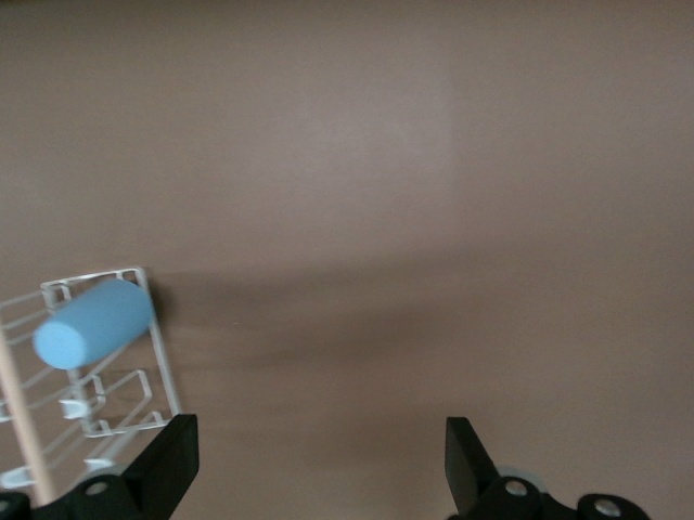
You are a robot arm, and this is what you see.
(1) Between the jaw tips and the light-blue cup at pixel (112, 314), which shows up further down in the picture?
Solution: the jaw tips
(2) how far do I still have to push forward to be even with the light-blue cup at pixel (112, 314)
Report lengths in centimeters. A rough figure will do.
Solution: 31
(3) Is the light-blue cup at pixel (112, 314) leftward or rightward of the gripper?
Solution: left
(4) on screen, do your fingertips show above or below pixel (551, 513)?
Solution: above
